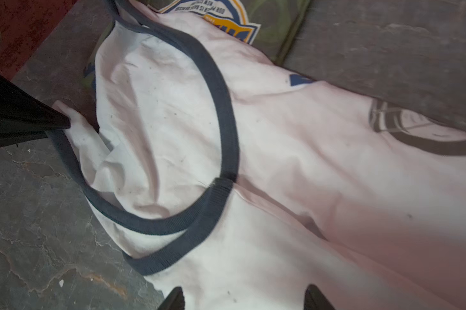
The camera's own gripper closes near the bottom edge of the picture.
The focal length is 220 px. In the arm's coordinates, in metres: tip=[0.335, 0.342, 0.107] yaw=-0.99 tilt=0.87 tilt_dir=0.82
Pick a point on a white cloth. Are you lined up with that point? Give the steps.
White cloth: at (416, 233)
Going straight down, the gripper lands at: (266, 285)
Gap right in the picture: about 0.108 m
Gap up in the picture: about 0.032 m
Picture right, in the arm's axes = (cos(yaw), sin(yaw)) = (cos(-0.99), sin(-0.99)) = (0.549, -0.836)
Picture up, in the arm's axes = (-sin(yaw), cos(yaw)) = (0.836, 0.549)
Move = gap right * picture right + gap up * picture up = 0.108 * (0.549, -0.836) + 0.032 * (0.836, 0.549) = (0.086, -0.073) m
Goal = tip + move = (0.335, 0.342) + (0.086, -0.073) = (0.421, 0.269) m
Length of the move = sqrt(0.086^2 + (-0.073)^2) = 0.113 m
Lined up (within 0.02 m)? 0.113 >= 0.02, so no
